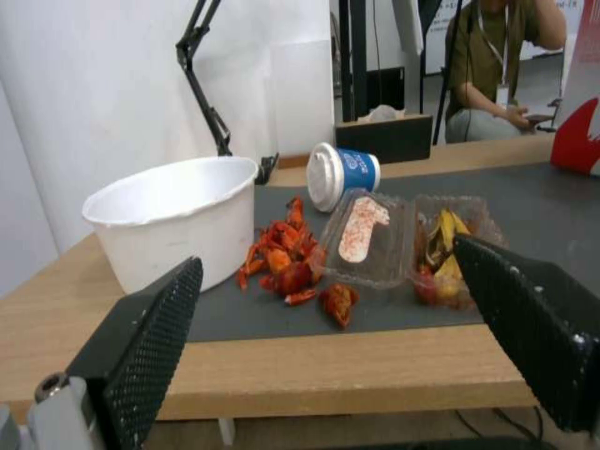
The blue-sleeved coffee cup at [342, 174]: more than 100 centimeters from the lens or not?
No.

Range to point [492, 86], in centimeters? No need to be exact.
152 centimeters.

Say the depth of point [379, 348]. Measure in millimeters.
Maybe 274 millimeters.

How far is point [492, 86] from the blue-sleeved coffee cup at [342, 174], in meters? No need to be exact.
About 1.44 meters, straight-line.

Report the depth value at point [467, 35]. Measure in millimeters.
The camera is 1498 millimeters from point [467, 35].

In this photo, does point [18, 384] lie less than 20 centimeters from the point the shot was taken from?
No.

